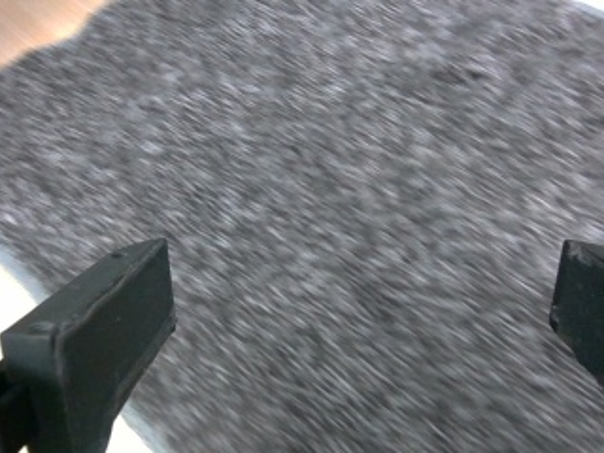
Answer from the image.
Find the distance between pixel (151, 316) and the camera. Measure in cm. Around 8.2 centimetres
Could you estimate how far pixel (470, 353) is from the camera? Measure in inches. Around 5.0 inches
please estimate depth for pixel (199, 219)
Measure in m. Around 0.162 metres
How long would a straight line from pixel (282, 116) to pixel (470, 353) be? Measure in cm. Around 12.2 centimetres
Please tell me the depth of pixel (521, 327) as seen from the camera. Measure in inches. Around 5.1 inches
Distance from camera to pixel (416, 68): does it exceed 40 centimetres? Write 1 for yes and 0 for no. 0
